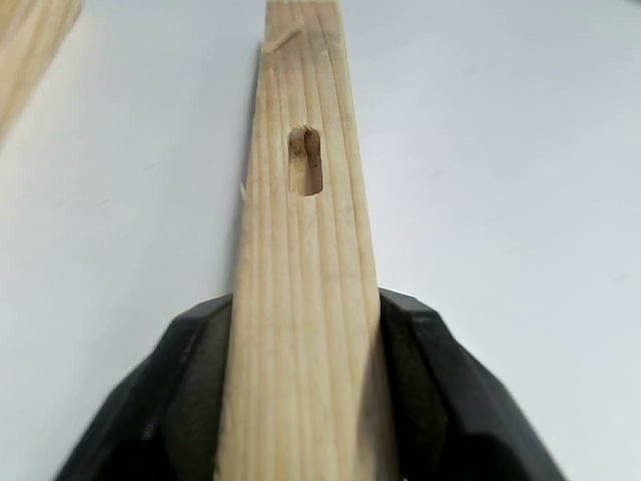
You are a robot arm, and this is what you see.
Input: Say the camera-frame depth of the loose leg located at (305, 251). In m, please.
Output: 0.089m
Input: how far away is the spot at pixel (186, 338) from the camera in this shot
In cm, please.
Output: 6.5cm
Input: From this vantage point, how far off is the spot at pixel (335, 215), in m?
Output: 0.093m
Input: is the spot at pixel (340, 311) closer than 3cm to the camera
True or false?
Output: false
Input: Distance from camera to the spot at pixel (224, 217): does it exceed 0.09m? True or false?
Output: true
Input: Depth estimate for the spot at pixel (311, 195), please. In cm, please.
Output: 9.7cm
